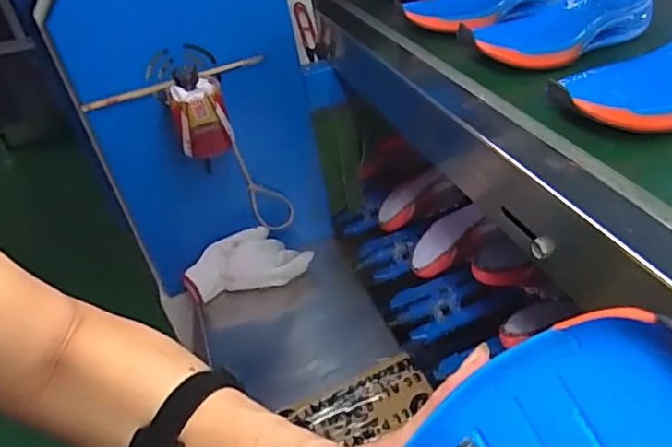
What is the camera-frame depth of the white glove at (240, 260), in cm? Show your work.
Edge pixels: (183, 279), (309, 250)
Physical size parallel to the image plane ≈ 20.0 cm
Size in pixels = √((309 - 183)² + (279 - 250)²) = 129 px
Focal length ≈ 540 px
Depth = focal length × physical size / size in pixels = 540 × 20.0 / 129 = 83.7 cm
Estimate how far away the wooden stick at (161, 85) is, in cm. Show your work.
Edge pixels: (81, 109), (264, 58)
Physical size parallel to the image plane ≈ 25.0 cm
Size in pixels = √((264 - 81)² + (109 - 58)²) = 190 px
Depth = focal length × physical size / size in pixels = 540 × 25.0 / 190 = 71.1 cm
